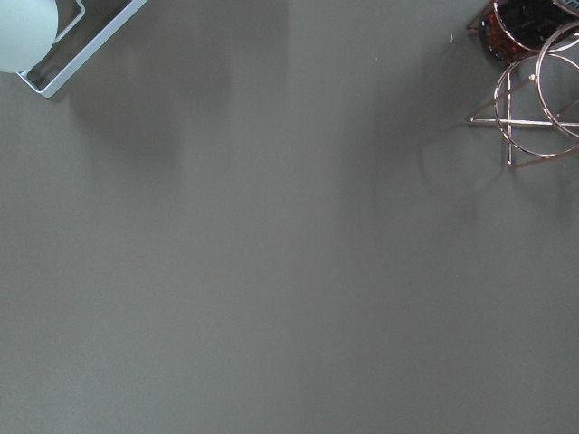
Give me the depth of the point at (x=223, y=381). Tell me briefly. It's 397 mm away.
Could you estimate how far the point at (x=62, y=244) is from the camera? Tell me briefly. Its depth is about 397 mm.
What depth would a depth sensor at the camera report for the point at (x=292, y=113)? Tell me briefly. I'd estimate 402 mm.
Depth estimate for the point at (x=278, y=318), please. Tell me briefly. Estimated at 399 mm.
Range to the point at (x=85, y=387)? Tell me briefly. I'd estimate 395 mm.
